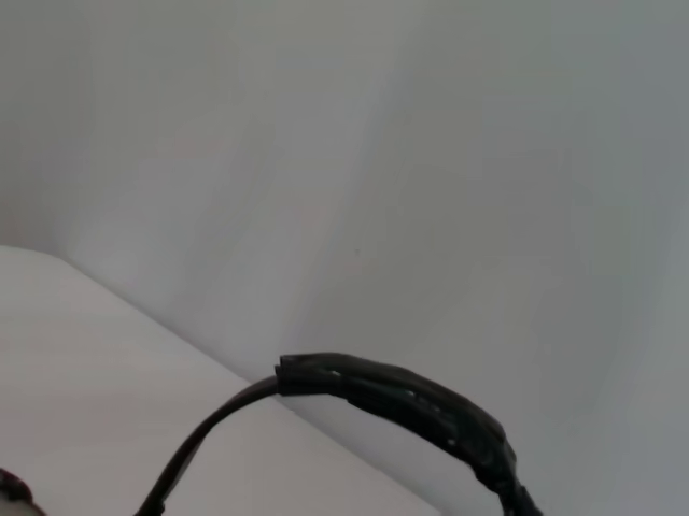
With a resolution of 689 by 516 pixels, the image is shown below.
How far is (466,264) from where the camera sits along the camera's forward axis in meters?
0.52

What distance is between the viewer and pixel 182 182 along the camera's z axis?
0.72m

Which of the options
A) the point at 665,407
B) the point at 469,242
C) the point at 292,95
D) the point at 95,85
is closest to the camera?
the point at 665,407

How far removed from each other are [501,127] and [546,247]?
10.4cm

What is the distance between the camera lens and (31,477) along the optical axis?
0.35m

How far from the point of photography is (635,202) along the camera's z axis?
449mm

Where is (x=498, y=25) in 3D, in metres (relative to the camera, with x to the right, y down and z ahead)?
(0.117, -0.187, 0.523)

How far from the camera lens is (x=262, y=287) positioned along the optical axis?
2.116ft

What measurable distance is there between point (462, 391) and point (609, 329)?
0.396 ft

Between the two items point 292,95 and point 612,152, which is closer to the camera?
point 612,152

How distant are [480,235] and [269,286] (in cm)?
22.5

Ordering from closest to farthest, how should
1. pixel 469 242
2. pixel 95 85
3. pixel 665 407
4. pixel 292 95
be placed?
pixel 665 407, pixel 469 242, pixel 292 95, pixel 95 85

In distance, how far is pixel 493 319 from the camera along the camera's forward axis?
1.642 ft

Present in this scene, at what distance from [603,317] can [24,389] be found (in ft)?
1.31

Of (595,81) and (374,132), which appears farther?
(374,132)

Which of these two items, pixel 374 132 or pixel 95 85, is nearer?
pixel 374 132

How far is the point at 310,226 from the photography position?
61.8cm

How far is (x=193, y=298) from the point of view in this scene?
27.53 inches

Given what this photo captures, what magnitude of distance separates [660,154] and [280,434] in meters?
0.35

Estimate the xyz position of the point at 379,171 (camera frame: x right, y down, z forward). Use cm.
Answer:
(2.5, -7.9, 57.9)

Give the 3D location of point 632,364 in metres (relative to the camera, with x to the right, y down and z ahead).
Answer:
(0.187, 0.070, 0.438)

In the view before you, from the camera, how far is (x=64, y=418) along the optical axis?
0.42 meters

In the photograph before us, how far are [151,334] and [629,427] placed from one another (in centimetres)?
44.8
